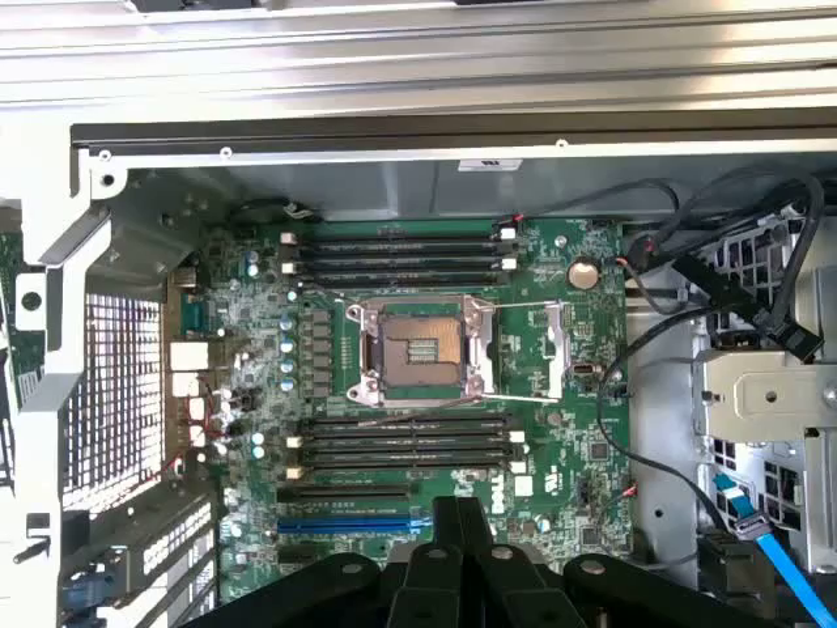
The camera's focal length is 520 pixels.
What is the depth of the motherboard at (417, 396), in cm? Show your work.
True span ≈ 27.1 cm
Endpoints: (206, 416), (597, 380)
Span in pixels = sqrt((597 - 206)^2 + (416 - 380)^2) = 393 px
Depth = focal length * true span / span in pixels = 520 * 27.1 / 393 = 35.9 cm
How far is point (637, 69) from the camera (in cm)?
37.6
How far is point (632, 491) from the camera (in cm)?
34.7
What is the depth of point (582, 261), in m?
0.356
